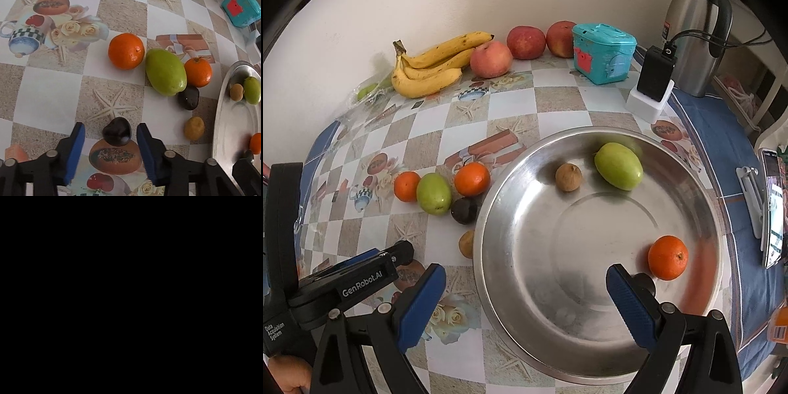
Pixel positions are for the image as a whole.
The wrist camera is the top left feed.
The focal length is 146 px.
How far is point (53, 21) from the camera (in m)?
0.156
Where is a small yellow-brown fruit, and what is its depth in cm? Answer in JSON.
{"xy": [193, 128], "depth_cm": 12.9}
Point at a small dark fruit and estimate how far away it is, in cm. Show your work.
Location: (117, 131)
Edge pixels: (107, 142), (129, 122)
Size in pixels = sqrt((129 - 107)^2 + (142 - 122)^2) = 30 px
Real size: about 2.6 cm
Distance from the camera = focal length * real size / size in pixels = 146 * 2.6 / 30 = 12.7 cm
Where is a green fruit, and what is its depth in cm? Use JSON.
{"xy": [166, 72], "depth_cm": 12.6}
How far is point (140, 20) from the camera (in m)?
0.171
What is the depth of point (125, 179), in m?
0.125
